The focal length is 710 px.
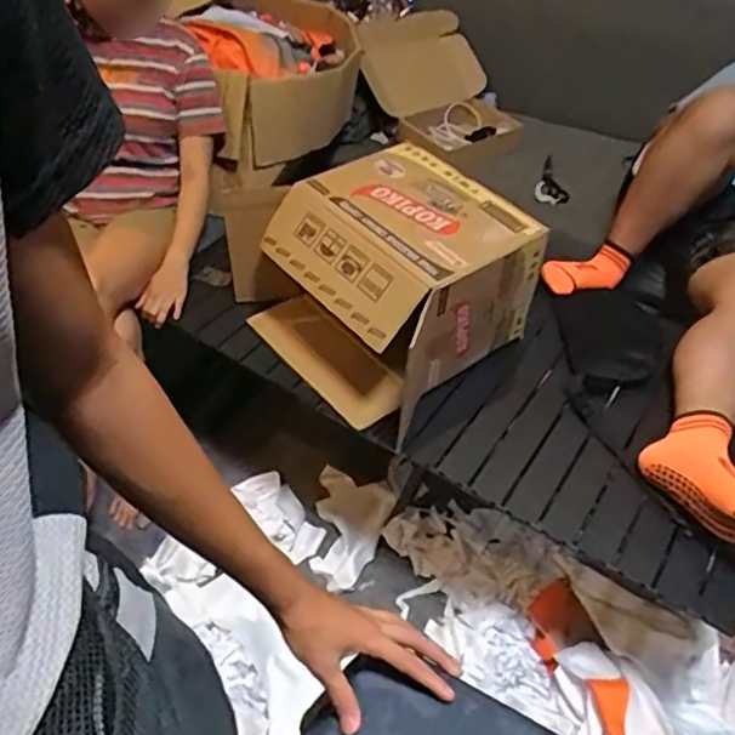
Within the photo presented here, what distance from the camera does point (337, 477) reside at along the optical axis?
1.67 metres

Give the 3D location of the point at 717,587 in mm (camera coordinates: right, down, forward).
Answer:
(501, 315, 1009)

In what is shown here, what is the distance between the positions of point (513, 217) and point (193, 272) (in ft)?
2.15

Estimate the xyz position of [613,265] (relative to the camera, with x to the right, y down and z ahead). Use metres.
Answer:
(0.528, -0.220, 1.516)

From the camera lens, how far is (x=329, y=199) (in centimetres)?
120.2

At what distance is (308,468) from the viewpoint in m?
1.68

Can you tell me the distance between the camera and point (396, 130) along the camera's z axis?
6.417 ft

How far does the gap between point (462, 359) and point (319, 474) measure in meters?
0.57

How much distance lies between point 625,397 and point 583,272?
0.39m

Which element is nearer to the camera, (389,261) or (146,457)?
(146,457)

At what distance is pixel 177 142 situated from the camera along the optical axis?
1.51 m

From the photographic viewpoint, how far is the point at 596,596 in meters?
1.33

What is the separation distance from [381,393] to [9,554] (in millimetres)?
908

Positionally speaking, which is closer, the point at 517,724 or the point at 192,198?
the point at 517,724

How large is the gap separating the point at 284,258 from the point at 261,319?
0.17m

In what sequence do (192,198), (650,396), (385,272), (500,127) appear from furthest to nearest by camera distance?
1. (500,127)
2. (192,198)
3. (650,396)
4. (385,272)

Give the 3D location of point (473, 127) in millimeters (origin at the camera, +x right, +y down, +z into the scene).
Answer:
(303, -683, 2010)

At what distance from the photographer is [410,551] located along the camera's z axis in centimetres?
151.7

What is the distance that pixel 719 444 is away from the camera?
1079 mm

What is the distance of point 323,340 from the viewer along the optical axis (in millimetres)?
1342

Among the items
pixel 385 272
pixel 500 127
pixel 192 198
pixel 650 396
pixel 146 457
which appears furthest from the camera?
pixel 500 127

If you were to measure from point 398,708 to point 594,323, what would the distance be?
979mm

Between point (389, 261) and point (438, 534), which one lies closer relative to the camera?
point (389, 261)
